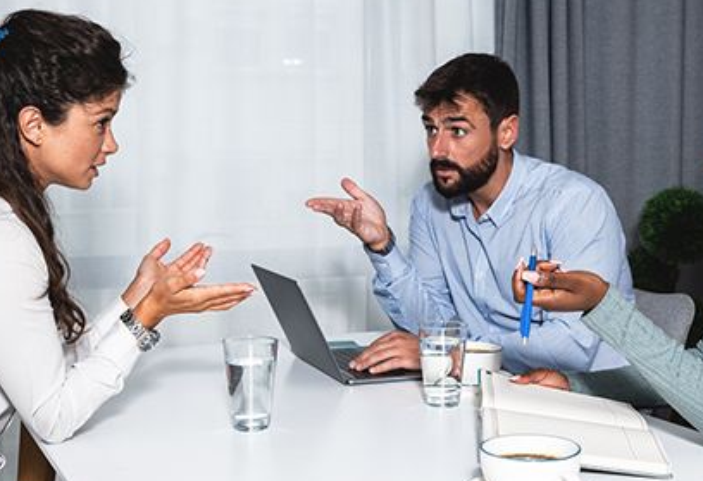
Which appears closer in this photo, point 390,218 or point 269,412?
point 269,412

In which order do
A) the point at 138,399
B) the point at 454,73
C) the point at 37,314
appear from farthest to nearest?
the point at 454,73
the point at 138,399
the point at 37,314

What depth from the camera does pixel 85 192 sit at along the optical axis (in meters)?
2.65

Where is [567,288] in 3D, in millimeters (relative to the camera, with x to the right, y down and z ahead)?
(301, 67, 1288)

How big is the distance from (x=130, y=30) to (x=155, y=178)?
0.42 metres

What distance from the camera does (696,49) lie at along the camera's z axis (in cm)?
322

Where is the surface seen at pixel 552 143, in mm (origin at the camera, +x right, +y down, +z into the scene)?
(659, -317, 3051)

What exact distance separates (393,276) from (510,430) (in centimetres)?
104

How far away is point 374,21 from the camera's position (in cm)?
288

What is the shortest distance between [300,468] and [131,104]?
1711mm

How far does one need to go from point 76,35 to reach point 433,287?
1.15 m

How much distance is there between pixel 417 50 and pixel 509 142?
0.74m

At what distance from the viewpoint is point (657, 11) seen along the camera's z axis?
10.3 ft

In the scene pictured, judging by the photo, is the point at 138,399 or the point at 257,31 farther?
the point at 257,31

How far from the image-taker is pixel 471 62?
2.26 m

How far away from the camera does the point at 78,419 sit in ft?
4.41

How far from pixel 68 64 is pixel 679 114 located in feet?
7.60

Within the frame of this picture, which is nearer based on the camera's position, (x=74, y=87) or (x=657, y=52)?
(x=74, y=87)

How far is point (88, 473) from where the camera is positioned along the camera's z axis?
3.99 feet

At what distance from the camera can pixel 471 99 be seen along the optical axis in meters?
2.25

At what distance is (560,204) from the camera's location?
6.93 ft

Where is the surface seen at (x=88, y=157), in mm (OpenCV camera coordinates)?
(-423, -134, 1549)

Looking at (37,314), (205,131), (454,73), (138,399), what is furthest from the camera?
(205,131)
